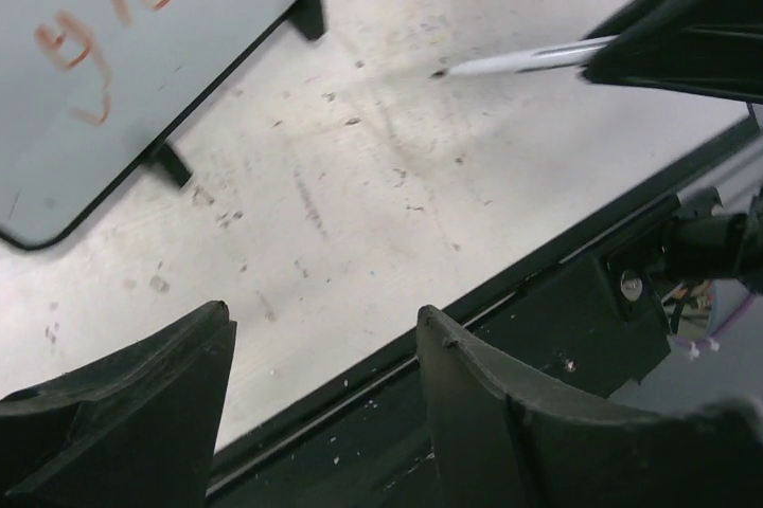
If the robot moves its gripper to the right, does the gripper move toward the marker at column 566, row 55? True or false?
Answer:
True
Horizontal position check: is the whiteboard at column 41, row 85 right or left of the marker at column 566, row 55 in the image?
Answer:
left
